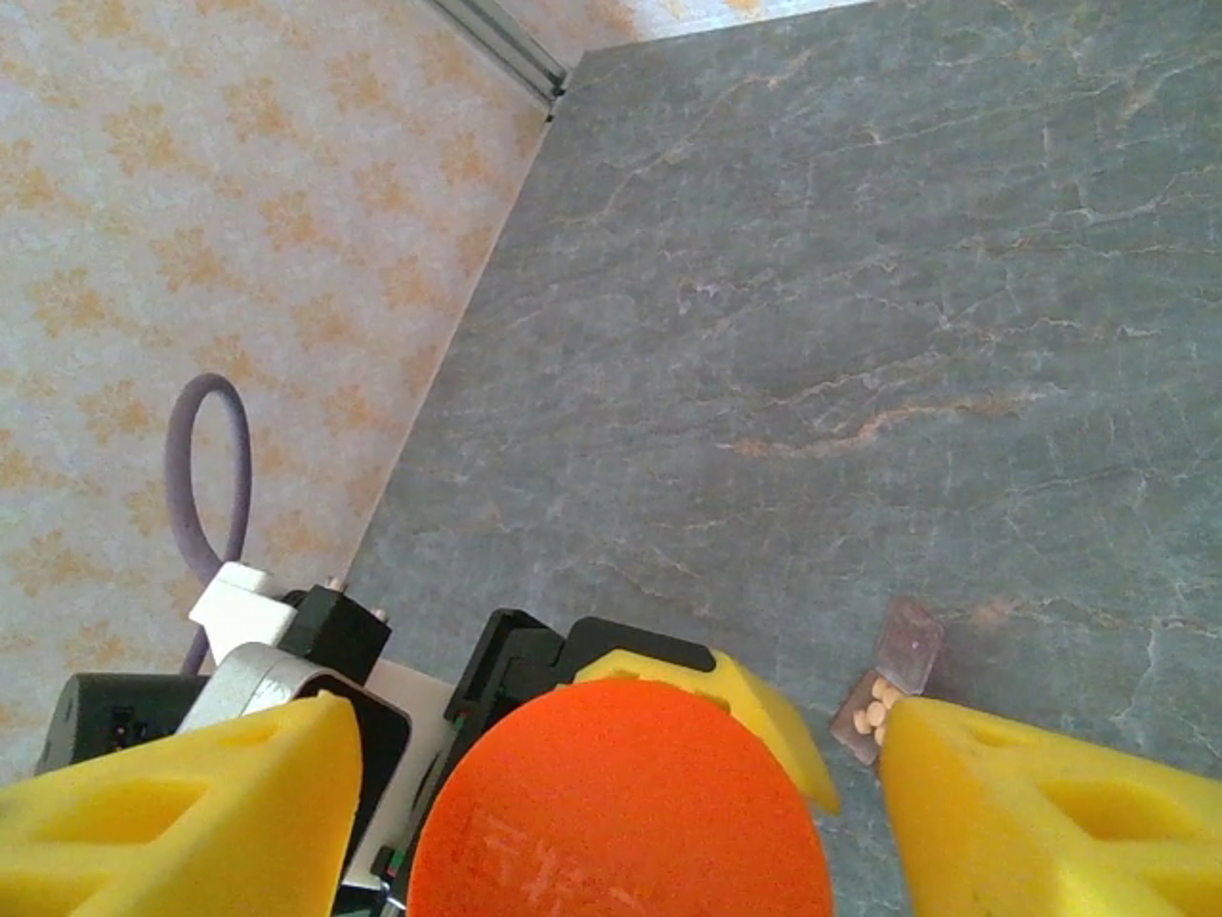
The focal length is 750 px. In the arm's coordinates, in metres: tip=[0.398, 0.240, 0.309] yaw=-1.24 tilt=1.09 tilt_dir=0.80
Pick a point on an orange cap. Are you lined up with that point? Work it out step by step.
Orange cap: pixel (617, 797)
Where the gripper would land if lowered vertically: (626, 733)
Error right in the picture ≈ -0.001 m
Error up in the picture ≈ -0.008 m
Picture right, in the arm's axes = (cos(yaw), sin(yaw)) = (cos(-1.24), sin(-1.24)) = (0.325, -0.946)
Picture up, in the arm's axes = (-sin(yaw), cos(yaw)) = (0.946, 0.325)
Move = error right × picture right + error up × picture up = -0.001 × (0.325, -0.946) + (-0.008) × (0.946, 0.325) = (-0.008, -0.002) m
New position = tip + move = (0.398, 0.240) + (-0.008, -0.002) = (0.390, 0.238) m
Distance to move = √((-0.008)² + (-0.002)²) = 0.008 m
Lined up (within 0.02 m)? 0.008 < 0.02, so yes
